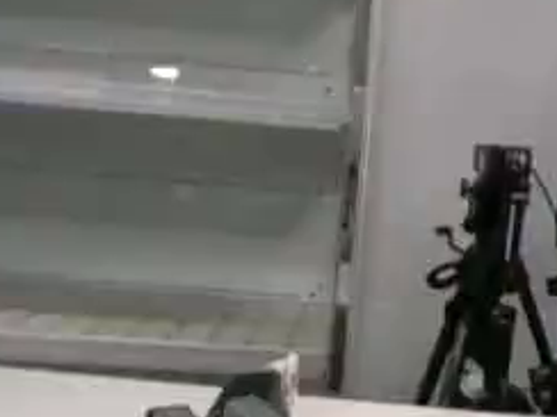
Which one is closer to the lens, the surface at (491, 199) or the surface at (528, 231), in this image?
the surface at (491, 199)
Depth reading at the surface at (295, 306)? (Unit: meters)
1.42 metres
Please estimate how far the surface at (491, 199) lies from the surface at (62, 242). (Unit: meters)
0.82 metres
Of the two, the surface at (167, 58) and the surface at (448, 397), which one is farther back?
the surface at (167, 58)
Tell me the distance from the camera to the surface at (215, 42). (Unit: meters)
1.52 metres
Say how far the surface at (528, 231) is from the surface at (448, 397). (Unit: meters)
0.54 metres
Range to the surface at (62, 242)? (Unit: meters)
1.54 metres
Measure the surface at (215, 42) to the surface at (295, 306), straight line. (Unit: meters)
0.53 metres
